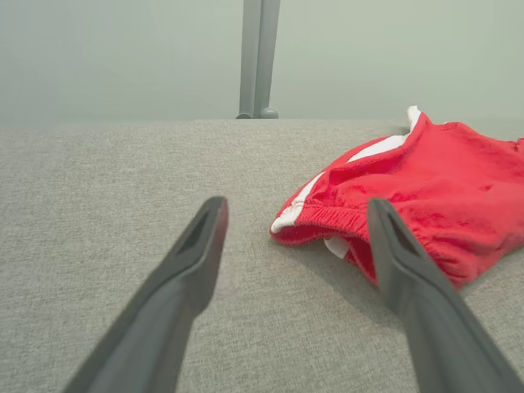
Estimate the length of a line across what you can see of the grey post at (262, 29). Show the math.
Real size ≈ 6.7 cm
Endpoints: (242, 28), (277, 30)
Apparent size = √((277 − 242)² + (30 − 28)²) = 35 px
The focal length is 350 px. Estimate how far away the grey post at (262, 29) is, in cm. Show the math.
Distance from the camera = focal length × real size ÷ apparent size = 350 × 6.7 ÷ 35 = 67.0 cm
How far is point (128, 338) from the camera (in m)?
0.06
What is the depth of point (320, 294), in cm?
20.8
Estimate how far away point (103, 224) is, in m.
0.23
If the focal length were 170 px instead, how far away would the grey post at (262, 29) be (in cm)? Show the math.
Distance from the camera = focal length × real size ÷ apparent size = 170 × 6.7 ÷ 35 = 32.5 cm
